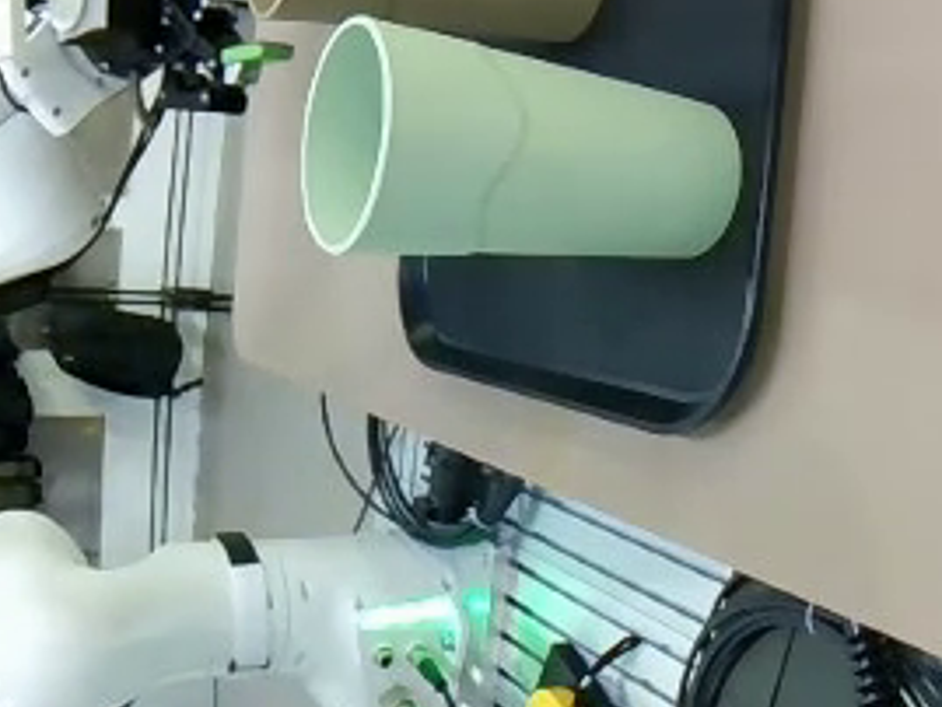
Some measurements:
- Compared to the tray @ (639, 344), does the cup lie to the left or the right in this wrist-camera image?
= left
- Compared with 5 cm, is the cup narrower?
= No
- On the screen, which way vertically is the cup from the tray @ (639, 344)? Up or down?
= up
